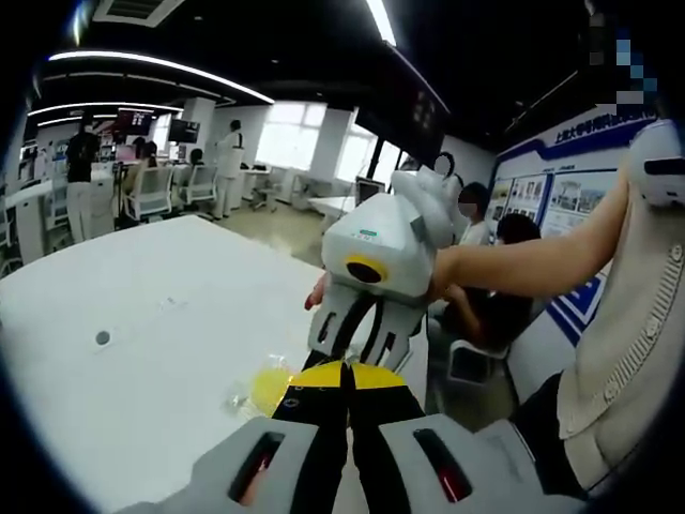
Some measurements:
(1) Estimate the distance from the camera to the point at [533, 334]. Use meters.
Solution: 1.41 metres.
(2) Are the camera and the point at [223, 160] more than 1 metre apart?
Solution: Yes.
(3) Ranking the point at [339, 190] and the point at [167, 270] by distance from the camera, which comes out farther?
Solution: The point at [339, 190].
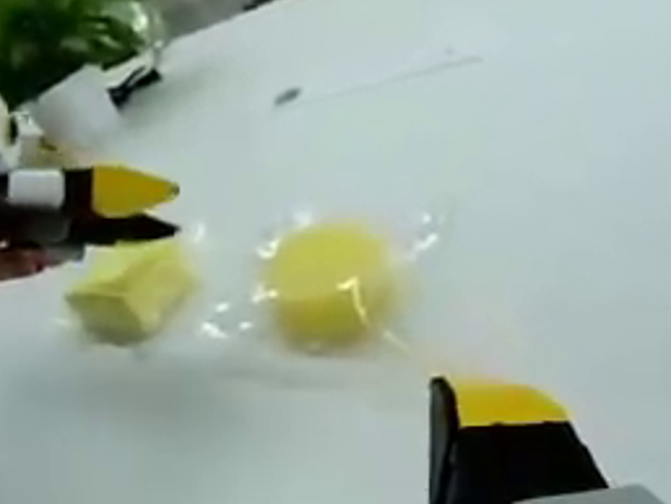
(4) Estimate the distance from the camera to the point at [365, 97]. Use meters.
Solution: 0.57 metres.
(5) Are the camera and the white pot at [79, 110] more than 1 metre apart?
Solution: No.
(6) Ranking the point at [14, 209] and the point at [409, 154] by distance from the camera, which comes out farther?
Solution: The point at [409, 154].
